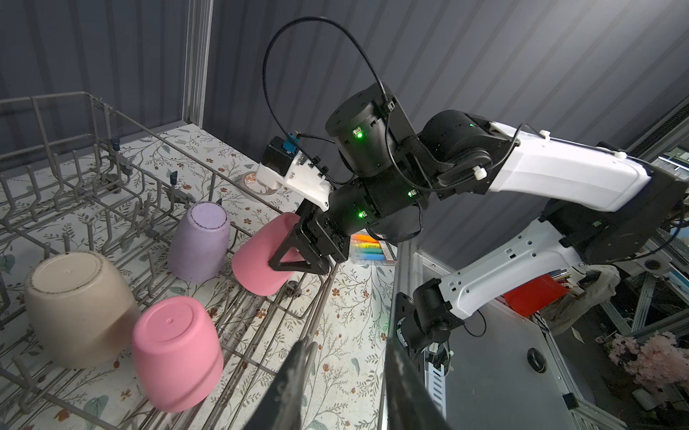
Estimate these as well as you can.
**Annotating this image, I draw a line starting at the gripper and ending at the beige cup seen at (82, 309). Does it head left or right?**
Left

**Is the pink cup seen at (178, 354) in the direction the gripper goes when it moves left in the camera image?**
Yes

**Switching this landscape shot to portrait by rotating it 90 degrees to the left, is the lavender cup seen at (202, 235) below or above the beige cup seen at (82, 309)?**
Above

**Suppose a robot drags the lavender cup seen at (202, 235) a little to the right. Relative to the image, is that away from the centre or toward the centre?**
Toward the centre

